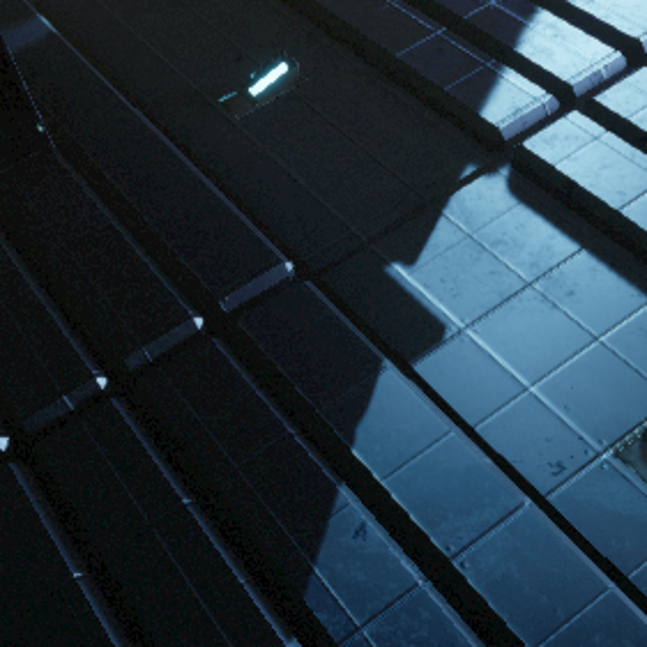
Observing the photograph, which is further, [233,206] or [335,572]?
[233,206]

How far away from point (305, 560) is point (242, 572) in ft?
1.47

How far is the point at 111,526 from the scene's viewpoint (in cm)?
511

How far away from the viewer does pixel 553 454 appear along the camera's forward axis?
547 centimetres

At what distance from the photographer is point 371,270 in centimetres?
673

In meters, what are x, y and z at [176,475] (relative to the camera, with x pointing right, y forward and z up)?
(-1.12, 5.42, -1.17)

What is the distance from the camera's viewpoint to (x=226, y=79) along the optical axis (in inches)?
339

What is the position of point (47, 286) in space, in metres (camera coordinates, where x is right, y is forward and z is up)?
(-2.59, 6.92, 0.30)

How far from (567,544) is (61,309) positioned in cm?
473

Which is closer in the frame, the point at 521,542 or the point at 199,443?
the point at 521,542

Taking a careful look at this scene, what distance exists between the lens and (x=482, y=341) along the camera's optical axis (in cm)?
616

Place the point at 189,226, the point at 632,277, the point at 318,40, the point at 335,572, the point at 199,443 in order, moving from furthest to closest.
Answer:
the point at 318,40 → the point at 189,226 → the point at 632,277 → the point at 199,443 → the point at 335,572

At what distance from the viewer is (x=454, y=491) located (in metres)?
5.10

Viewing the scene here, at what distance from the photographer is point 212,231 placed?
271 inches

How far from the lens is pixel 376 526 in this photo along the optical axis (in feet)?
16.5

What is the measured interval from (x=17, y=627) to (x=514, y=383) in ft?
13.5

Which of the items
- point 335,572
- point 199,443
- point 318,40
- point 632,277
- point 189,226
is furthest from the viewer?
point 318,40

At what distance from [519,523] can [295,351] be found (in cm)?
219

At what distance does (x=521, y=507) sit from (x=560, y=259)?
2.53 meters

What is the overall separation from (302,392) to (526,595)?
7.25 ft

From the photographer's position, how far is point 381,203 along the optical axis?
7234 millimetres

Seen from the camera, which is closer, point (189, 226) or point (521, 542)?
point (521, 542)

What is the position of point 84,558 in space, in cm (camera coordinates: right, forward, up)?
(-178, 519, -176)
